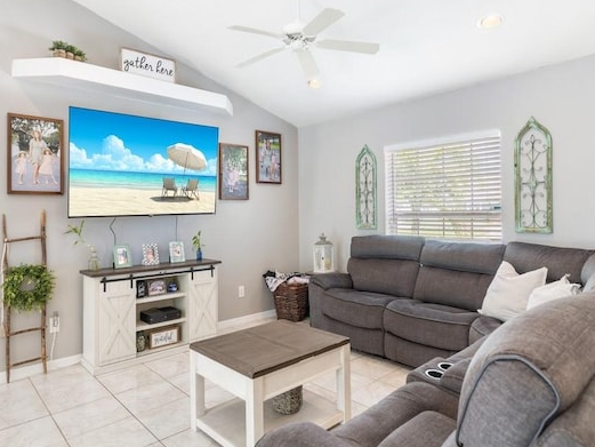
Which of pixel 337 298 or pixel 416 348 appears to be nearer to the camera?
pixel 416 348

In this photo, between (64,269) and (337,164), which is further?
(337,164)

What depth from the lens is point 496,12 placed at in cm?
270

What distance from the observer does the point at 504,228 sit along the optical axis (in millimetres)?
3582

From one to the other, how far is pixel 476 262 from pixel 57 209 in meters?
3.56

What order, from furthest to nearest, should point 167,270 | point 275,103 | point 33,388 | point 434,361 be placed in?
point 275,103 > point 167,270 > point 33,388 > point 434,361

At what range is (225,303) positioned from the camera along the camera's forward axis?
4579 mm

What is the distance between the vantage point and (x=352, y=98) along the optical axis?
4287 mm

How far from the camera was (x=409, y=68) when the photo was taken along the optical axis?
353 centimetres

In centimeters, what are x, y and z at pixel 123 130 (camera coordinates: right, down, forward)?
(-154, -82, 354)

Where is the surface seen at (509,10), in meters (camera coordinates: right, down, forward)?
(1.41, -1.41, 2.67)

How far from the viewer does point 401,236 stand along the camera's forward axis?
13.5ft

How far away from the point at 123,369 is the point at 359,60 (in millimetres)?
3311

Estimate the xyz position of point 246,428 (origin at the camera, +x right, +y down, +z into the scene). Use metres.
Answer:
(-0.28, 1.11, 2.24)

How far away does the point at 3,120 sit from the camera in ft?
10.2

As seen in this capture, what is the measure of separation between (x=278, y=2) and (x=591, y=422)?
301 centimetres

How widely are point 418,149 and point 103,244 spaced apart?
320 centimetres

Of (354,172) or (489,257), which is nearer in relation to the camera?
(489,257)

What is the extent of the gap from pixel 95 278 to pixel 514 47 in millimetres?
3754

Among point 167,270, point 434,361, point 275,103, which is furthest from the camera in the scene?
point 275,103

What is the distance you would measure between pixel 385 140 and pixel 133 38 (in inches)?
108

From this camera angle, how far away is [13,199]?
3.19 meters

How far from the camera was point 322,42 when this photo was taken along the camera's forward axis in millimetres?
2511
